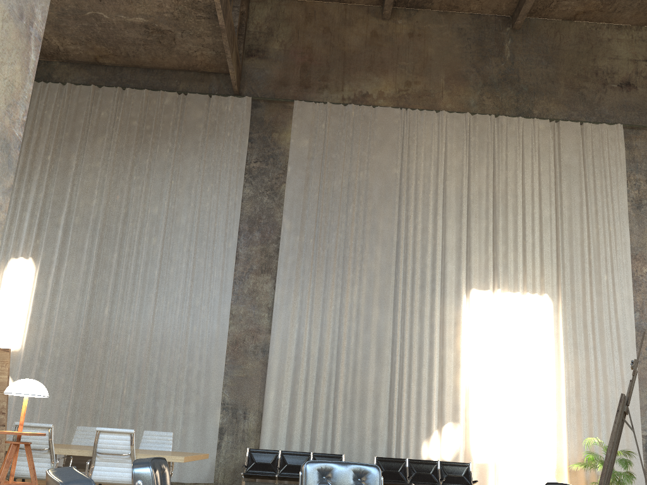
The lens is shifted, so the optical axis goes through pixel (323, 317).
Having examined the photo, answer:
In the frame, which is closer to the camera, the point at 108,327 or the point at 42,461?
the point at 42,461

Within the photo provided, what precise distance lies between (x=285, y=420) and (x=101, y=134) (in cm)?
761

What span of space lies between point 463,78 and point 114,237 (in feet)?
29.2

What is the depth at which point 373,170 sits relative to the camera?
1251 cm

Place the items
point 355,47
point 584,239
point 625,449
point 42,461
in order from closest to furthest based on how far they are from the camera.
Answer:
1. point 42,461
2. point 625,449
3. point 584,239
4. point 355,47

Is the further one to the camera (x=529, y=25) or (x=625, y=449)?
(x=529, y=25)

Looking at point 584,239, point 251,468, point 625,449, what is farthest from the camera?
point 584,239

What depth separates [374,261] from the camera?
1201 cm

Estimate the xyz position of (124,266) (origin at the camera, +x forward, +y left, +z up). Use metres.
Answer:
(11.83, 4.23, 1.08)

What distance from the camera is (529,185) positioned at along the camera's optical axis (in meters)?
12.5

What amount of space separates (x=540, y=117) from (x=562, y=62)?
1656mm

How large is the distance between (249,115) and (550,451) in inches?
384

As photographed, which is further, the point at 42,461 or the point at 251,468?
the point at 251,468

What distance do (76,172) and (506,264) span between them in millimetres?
9685

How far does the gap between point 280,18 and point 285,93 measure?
81.2 inches

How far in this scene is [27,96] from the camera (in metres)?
3.97

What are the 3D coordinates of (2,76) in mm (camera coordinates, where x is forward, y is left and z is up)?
(3658, 2112, 1587)

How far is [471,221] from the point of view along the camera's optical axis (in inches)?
483

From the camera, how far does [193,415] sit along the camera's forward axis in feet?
36.9

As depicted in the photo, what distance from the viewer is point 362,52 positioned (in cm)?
1335

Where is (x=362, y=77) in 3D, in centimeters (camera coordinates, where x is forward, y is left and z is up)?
(1320, -92, 570)

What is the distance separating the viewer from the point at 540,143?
12751mm

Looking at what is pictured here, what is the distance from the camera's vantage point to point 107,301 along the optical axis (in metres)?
11.7
